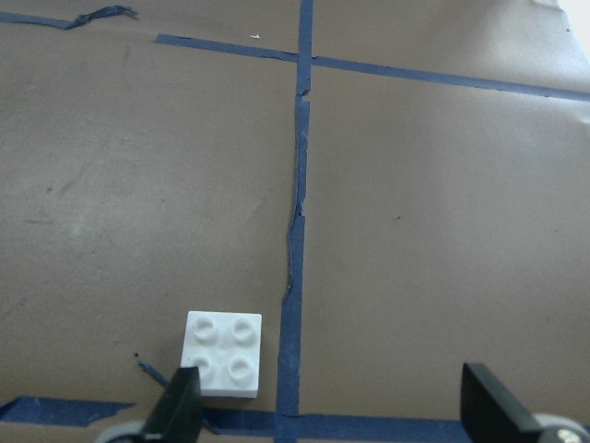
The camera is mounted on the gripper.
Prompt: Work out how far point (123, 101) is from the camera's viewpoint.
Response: roughly 265 mm

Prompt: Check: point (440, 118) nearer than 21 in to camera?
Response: yep

